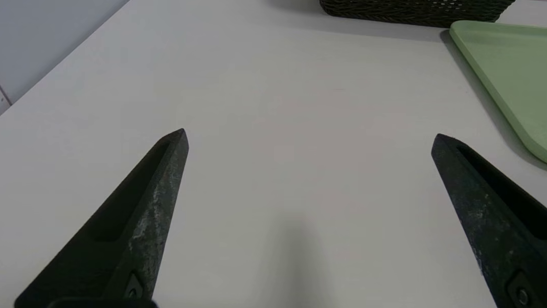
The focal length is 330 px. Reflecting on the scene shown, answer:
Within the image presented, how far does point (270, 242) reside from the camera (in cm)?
19.7

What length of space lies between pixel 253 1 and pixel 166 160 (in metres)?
0.43

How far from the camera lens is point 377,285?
0.18m

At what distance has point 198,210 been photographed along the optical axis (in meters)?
0.21

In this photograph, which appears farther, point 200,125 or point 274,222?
point 200,125

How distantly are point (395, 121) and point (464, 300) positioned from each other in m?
0.15

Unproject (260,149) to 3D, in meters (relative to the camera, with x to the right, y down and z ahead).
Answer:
(-0.010, -0.003, 0.253)

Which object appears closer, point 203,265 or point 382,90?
point 203,265

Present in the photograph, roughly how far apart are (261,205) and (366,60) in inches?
8.93

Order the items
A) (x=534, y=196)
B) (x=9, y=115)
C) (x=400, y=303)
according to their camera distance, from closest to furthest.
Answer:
(x=400, y=303)
(x=534, y=196)
(x=9, y=115)

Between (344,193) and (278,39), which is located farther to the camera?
(278,39)

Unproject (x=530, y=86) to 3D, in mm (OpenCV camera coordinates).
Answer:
(271, -71, 335)

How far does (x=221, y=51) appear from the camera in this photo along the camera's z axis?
14.16 inches

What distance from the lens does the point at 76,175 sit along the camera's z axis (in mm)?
228

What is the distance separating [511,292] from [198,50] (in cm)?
34.6

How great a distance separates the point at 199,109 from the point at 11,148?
0.14 metres

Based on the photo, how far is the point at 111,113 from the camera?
0.905 ft

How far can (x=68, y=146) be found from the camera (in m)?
0.25

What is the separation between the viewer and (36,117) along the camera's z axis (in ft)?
0.88

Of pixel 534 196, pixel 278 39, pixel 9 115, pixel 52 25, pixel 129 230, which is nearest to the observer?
pixel 129 230

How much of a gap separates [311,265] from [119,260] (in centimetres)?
13.5

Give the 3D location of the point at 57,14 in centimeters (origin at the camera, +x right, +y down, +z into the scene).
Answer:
(-21.0, -13.6, 32.3)

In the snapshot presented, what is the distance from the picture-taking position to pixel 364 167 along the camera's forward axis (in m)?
0.24
